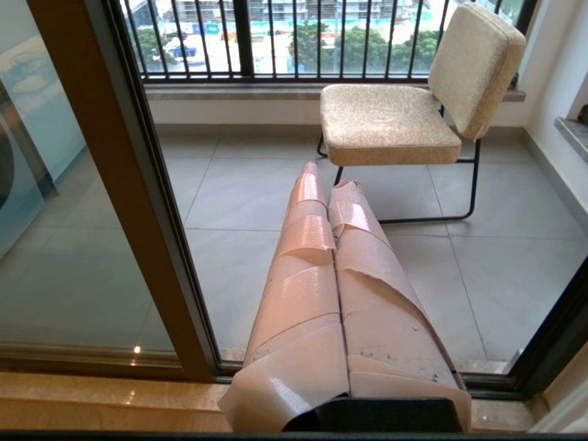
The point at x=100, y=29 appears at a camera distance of 553 mm.
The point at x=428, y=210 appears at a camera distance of 1871 mm.
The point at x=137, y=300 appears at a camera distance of 979 mm.
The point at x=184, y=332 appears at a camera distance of 1036 mm.
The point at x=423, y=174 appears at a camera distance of 2079 mm.
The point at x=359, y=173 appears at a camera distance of 2090 mm.
